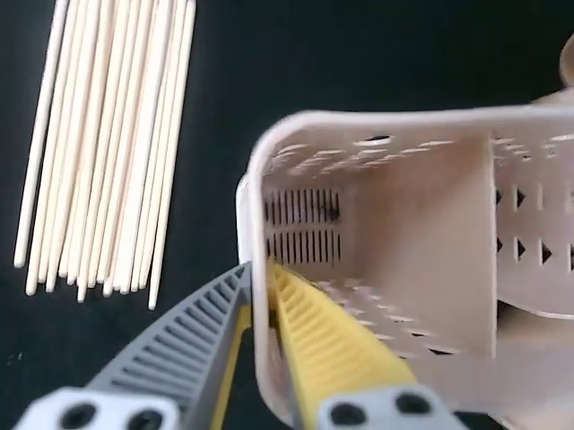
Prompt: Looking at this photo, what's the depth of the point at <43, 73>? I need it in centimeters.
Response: approximately 24.9 cm

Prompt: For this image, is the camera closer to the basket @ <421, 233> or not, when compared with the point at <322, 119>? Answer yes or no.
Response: no

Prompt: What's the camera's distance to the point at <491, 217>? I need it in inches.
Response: approximately 5.7 in

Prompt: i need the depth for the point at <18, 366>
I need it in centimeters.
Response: approximately 26.0 cm

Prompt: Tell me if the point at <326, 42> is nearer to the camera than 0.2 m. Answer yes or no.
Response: no

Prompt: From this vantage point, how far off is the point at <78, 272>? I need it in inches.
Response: approximately 10.1 in

